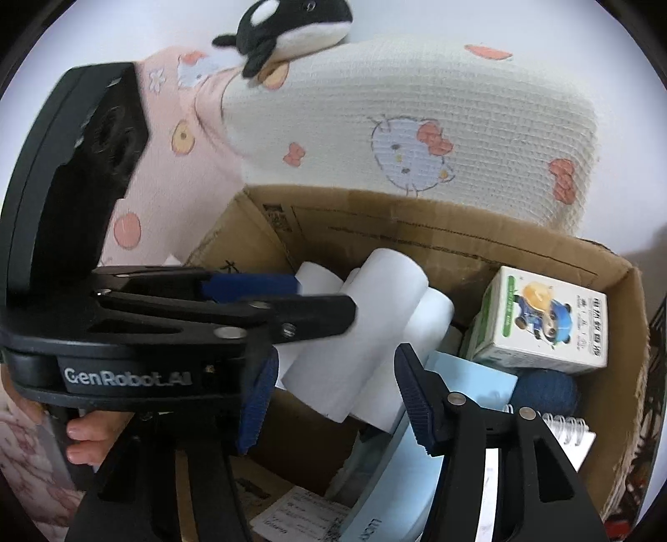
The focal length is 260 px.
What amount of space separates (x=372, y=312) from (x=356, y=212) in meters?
0.07

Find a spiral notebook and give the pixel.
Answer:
(571, 434)

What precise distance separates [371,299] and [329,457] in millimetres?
204

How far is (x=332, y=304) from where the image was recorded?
10.3 centimetres

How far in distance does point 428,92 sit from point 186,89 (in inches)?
16.89

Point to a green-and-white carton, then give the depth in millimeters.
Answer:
[546,321], 103 millimeters

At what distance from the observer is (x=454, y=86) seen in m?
0.18

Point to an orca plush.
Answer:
[291, 25]

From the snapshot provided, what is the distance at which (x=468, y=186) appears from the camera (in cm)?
28.4

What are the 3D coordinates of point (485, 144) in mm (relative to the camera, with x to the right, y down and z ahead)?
(165, -150, 220)

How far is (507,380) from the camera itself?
112 millimetres

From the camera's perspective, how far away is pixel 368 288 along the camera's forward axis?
0.470ft

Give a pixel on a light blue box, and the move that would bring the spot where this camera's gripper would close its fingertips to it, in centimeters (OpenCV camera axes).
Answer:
(471, 383), offset (7.3, 2.0, -1.1)

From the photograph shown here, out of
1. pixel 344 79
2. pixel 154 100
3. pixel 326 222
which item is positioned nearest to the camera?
pixel 326 222

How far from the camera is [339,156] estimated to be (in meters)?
0.34

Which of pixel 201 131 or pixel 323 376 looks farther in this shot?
pixel 201 131

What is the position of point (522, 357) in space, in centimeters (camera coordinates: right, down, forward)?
(10.1, 4.2, 10.7)

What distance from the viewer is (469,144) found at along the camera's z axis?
23.1cm

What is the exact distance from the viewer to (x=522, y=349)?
0.335 ft

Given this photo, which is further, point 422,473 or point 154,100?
point 154,100

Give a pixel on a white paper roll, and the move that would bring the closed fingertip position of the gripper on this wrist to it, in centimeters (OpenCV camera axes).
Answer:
(375, 300), offset (2.0, -2.5, 0.9)

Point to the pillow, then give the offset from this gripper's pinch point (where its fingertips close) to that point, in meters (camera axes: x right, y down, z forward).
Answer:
(417, 104), offset (0.086, -0.227, 0.091)

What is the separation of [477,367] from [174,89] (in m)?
0.61
